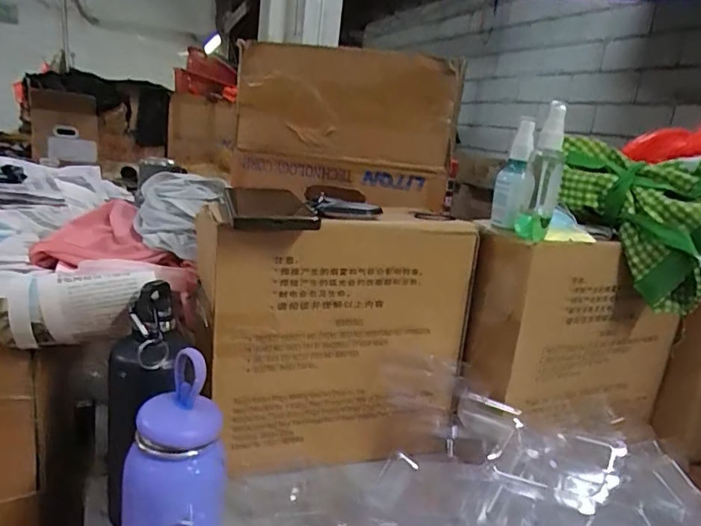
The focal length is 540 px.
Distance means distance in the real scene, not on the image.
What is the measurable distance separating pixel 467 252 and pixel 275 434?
0.932 feet

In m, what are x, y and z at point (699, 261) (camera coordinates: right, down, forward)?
(0.355, -0.001, 0.551)

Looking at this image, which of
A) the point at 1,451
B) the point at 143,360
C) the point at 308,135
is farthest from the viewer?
the point at 308,135

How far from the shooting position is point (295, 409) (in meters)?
0.574

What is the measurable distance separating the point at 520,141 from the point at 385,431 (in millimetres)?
358

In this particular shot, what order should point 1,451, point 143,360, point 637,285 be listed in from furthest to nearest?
point 637,285, point 1,451, point 143,360

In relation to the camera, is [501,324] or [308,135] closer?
[501,324]

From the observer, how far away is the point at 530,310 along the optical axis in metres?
0.566

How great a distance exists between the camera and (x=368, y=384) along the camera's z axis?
0.598 metres

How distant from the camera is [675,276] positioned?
0.576m

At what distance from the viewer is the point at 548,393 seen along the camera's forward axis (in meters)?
0.610

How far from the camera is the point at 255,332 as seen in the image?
532 millimetres

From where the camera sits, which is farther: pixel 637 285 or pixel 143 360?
pixel 637 285

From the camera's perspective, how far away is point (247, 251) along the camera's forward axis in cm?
51.5

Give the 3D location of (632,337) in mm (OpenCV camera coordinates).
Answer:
(341, 90, 655)

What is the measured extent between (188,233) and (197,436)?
1.010ft

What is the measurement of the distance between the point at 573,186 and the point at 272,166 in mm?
427

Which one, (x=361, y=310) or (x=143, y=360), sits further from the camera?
(x=361, y=310)

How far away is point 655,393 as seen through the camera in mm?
702

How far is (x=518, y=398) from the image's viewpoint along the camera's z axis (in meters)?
0.587

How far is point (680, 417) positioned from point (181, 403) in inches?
25.07

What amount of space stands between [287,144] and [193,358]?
1.790 ft

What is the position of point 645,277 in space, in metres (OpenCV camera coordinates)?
(0.321, 0.016, 0.590)
